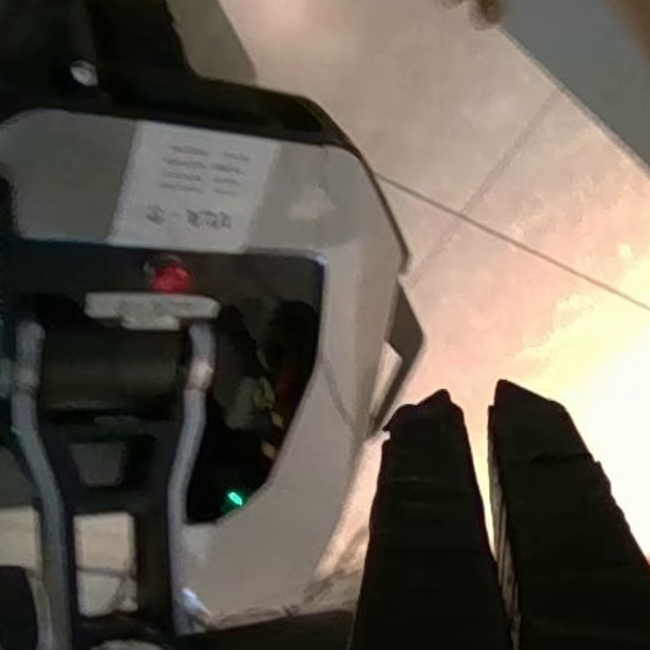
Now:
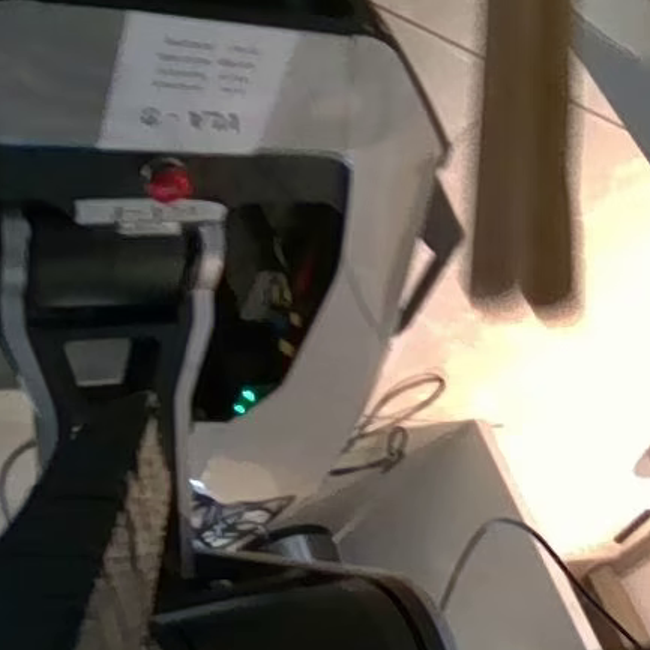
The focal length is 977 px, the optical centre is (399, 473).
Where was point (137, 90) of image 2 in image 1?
[145, 190]
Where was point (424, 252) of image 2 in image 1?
[391, 356]
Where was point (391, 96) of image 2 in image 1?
[357, 200]
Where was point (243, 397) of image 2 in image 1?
[230, 499]
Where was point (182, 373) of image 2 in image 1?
[175, 468]
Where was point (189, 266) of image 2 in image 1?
[181, 368]
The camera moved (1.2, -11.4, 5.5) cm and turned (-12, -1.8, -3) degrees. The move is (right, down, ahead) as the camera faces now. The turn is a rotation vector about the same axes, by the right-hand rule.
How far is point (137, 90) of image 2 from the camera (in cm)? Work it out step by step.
In image 1: (145, 190)
Lens distortion: small
Without the rotation = (145, 190) rotated by (12, 1.8, 3) degrees = (178, -60)
Shift in y = -60 - 90 = -150 px
Pixels from centre = -60 - 473 = -533 px
Depth = (focal length * move down - pixels from centre * move ahead) / shift = (977 * (-11.4) - (-533) * 5.5) / (-150) = (-11137.8 - (-2931.5)) / (-150) = -8206.3 / (-150) = 54.7 cm
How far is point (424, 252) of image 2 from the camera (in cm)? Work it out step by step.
In image 1: (391, 356)
Lens distortion: small
Without the rotation = (391, 356) rotated by (12, 1.8, 3) degrees = (434, 140)
Shift in y = 140 - 252 = -112 px
Pixels from centre = 140 - 473 = -333 px
Depth = (focal length * move down - pixels from centre * move ahead) / shift = (977 * (-11.4) - (-333) * 5.5) / (-112) = (-11137.8 - (-1831.5)) / (-112) = -9306.3 / (-112) = 83.1 cm
